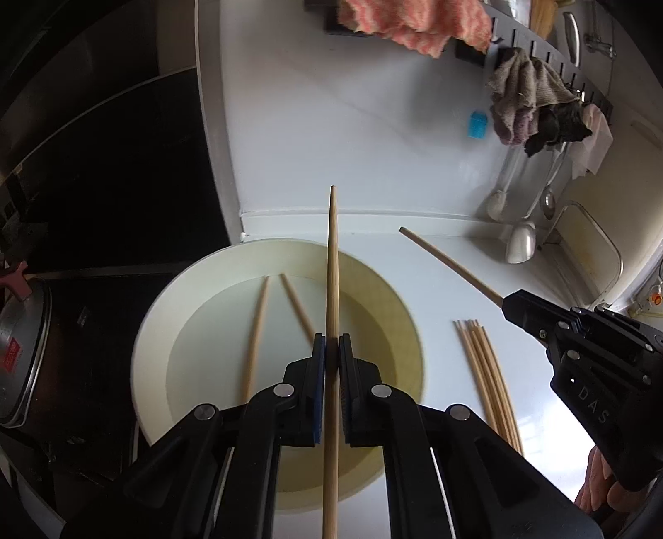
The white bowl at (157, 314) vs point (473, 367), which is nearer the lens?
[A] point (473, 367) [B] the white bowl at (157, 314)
B
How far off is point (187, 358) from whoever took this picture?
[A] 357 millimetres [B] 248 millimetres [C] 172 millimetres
B
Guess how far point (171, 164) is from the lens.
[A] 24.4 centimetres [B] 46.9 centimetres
A
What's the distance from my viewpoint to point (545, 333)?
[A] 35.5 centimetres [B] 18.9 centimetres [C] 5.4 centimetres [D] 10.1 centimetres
D
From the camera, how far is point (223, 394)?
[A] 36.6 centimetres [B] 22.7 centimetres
B
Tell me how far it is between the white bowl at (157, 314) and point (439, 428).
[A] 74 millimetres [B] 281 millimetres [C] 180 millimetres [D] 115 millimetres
B
